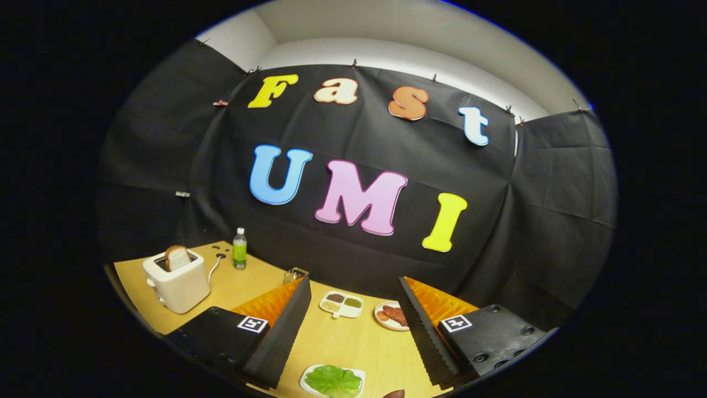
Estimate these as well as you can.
Could you figure out which of pixel (x=259, y=217) and the green bottle near (x=239, y=249) is farther away?
pixel (x=259, y=217)

Estimate the distance between the camera and pixel (x=295, y=122). (Unit: millimetres) Just the number.
782

Pixel (x=352, y=246) — depth? (Unit: millimetres) Just the number.
768

How far apart, point to point, are the green bottle near (x=239, y=249) and pixel (x=425, y=137)? (Unit: millimetres) Just the number.
981

How far is it from pixel (x=259, y=217) over to pixel (x=352, y=246)? (Unit: millimetres) Just the number.
486

